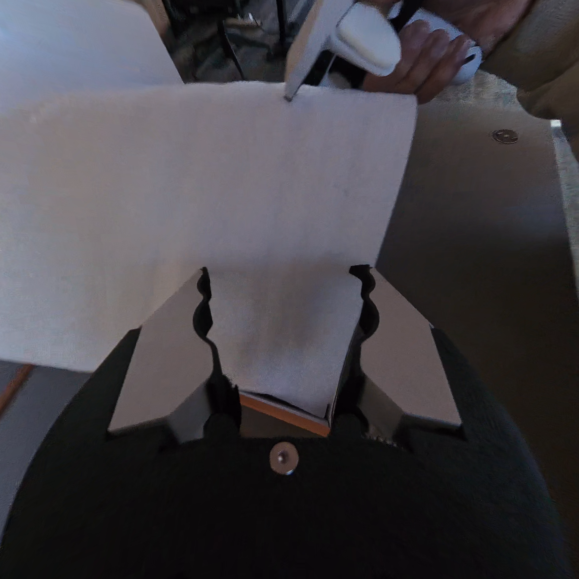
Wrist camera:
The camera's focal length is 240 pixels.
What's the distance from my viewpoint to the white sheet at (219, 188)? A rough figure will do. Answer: Somewhere near 0.16 m.
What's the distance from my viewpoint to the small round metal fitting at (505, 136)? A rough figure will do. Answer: Somewhere near 0.37 m.
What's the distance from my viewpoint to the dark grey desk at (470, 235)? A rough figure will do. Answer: Somewhere near 0.31 m.
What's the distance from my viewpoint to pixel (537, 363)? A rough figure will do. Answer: Somewhere near 0.24 m.
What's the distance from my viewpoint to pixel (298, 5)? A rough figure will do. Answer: Somewhere near 2.33 m.
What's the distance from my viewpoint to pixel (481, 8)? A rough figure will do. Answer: Somewhere near 0.17 m.
